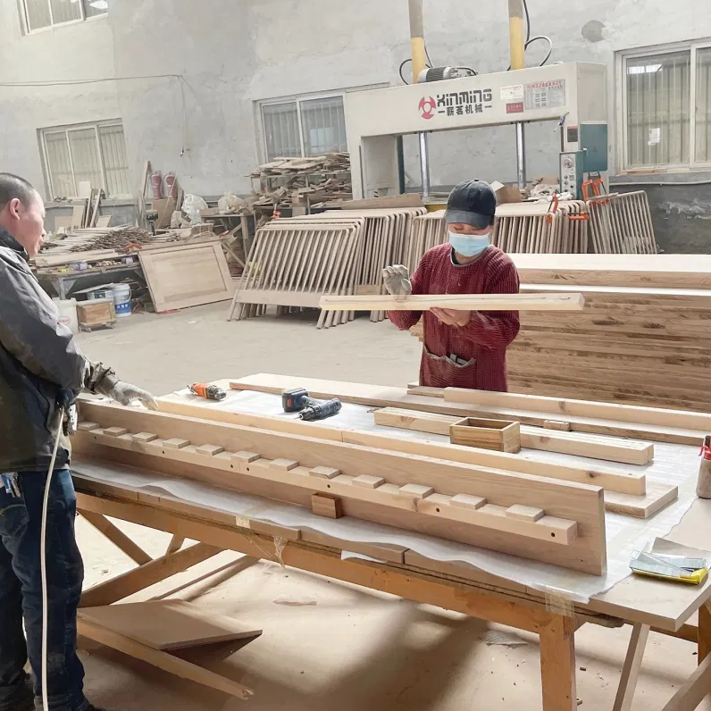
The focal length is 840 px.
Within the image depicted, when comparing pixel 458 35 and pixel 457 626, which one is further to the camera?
pixel 458 35

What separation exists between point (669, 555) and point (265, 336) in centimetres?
737

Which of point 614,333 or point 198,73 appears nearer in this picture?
point 614,333

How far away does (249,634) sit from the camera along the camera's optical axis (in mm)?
3065

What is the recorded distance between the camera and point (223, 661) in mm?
3076

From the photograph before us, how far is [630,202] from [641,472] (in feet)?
22.7

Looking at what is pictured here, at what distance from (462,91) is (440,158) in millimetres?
2145

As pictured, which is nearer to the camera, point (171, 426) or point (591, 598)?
point (591, 598)

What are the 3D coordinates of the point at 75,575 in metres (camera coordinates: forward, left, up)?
(2.67, 0.88, -0.69)

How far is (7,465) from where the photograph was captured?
97.9 inches

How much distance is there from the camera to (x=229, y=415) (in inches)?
114

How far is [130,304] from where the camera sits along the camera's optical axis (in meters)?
11.1

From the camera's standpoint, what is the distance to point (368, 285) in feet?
30.4

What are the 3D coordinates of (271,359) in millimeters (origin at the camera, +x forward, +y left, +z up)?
(7818, 774, -40)

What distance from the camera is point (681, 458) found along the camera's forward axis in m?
2.42

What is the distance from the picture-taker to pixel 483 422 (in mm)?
2580

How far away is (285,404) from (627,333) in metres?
2.00

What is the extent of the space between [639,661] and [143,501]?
1.51 m

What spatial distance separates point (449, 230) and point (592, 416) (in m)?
0.91

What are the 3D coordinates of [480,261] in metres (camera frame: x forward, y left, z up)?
(3.21, -0.48, 0.36)

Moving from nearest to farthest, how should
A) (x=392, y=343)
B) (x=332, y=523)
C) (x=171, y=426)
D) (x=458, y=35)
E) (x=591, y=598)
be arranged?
(x=591, y=598) → (x=332, y=523) → (x=171, y=426) → (x=392, y=343) → (x=458, y=35)

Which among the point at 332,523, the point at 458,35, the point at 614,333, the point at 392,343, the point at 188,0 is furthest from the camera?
the point at 188,0

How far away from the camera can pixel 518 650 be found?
3001 mm
